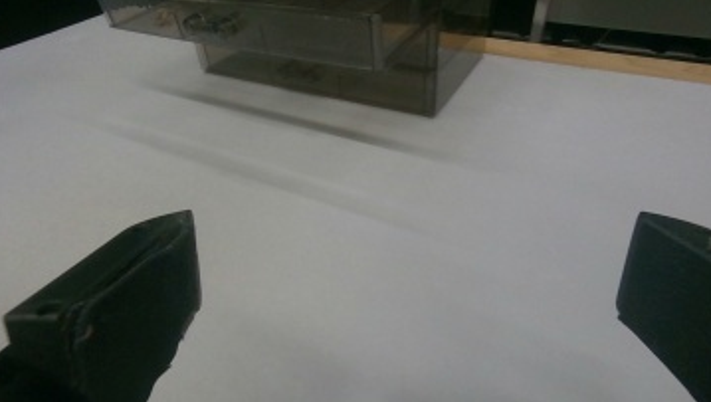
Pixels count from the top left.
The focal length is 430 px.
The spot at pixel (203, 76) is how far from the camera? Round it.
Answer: Roughly 41 cm.
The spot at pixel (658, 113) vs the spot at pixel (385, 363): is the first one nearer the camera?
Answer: no
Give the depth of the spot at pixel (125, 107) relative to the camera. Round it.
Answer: Roughly 37 cm.
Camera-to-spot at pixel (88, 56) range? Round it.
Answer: About 47 cm from the camera.
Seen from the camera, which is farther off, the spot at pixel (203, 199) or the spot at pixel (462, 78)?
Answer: The spot at pixel (462, 78) is the farther one.
